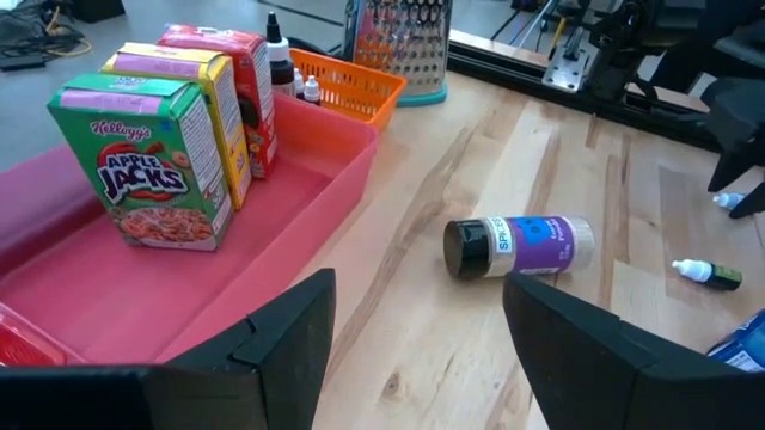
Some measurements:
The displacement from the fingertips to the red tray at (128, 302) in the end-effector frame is 19.0 centimeters left, 9.1 centimeters down and 13.4 centimeters forward.
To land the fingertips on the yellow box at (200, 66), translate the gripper 13.4 centimeters left, 6.3 centimeters up and 17.8 centimeters forward.
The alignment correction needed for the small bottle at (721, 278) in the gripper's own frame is 27.2 centimeters right and 10.3 centimeters down.
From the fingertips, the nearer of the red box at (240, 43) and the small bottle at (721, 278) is the red box.
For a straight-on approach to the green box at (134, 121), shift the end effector 15.7 centimeters left and 3.2 centimeters up.
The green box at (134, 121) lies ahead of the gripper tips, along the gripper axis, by 13.2 centimeters.
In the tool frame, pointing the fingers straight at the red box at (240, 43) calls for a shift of 12.1 centimeters left and 8.1 centimeters up.
